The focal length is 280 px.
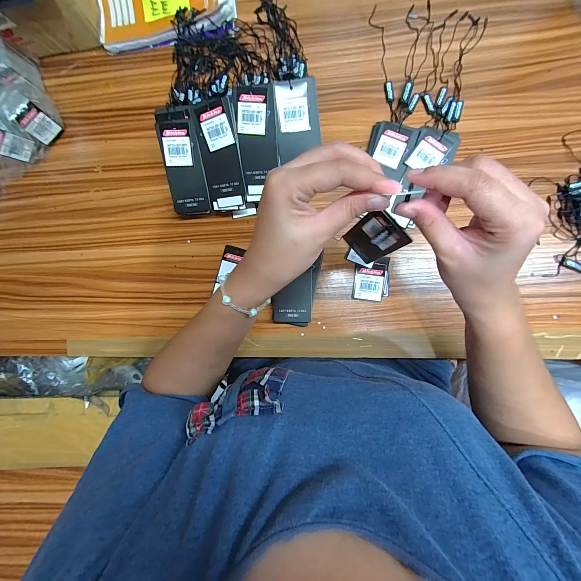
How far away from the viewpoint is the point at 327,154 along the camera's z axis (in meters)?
0.180

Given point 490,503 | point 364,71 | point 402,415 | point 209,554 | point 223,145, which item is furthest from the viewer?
point 364,71

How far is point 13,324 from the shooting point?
1.384 feet

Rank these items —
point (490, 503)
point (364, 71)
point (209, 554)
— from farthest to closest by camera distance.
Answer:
point (364, 71) → point (490, 503) → point (209, 554)

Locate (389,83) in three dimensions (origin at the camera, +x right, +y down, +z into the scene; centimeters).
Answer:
(13.4, -28.2, 37.3)

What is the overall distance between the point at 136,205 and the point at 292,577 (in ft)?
1.490

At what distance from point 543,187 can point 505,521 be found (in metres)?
0.381

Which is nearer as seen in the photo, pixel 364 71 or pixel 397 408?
pixel 397 408

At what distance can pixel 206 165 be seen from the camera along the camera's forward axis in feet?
1.157

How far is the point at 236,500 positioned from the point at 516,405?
0.843 feet

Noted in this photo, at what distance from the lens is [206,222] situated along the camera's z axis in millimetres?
397

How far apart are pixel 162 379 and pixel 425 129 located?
1.401 feet

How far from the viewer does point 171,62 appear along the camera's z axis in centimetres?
41.1

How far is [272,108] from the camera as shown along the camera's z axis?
32.6cm

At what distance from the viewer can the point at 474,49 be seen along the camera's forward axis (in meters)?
0.366

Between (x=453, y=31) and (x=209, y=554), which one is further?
(x=453, y=31)

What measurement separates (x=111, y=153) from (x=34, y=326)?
0.942 feet

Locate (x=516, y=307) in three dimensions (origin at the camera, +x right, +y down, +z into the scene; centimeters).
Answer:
(17.9, 1.4, 22.0)

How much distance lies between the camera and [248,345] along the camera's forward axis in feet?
1.270

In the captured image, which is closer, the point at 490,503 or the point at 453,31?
the point at 490,503

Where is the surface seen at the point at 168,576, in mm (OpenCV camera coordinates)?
(-60, 139, 137)

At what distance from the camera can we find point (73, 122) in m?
0.430

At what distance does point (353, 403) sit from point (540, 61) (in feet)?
1.626
